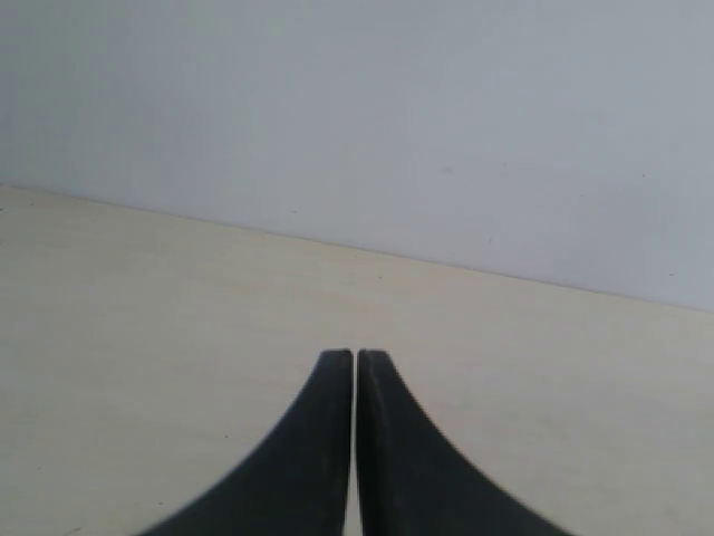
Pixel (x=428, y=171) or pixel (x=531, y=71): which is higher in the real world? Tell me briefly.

Of pixel (x=428, y=171) and pixel (x=531, y=71), pixel (x=531, y=71) is higher.

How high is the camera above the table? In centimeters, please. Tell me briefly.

The lens's height over the table is 30.0 cm.

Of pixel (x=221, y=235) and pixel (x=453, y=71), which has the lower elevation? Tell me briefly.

Of pixel (x=221, y=235) and pixel (x=453, y=71), pixel (x=221, y=235) is lower.

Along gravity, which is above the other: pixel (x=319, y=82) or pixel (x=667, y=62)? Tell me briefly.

Of pixel (x=319, y=82) and pixel (x=667, y=62), pixel (x=667, y=62) is higher.

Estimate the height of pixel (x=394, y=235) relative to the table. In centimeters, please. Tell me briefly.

Pixel (x=394, y=235) is 3.0 cm above the table.

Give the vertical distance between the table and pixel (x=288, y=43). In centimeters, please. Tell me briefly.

Pixel (x=288, y=43) is 23.2 cm above the table.

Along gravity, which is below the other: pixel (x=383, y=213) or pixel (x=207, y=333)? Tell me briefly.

The one that's lower is pixel (x=207, y=333).

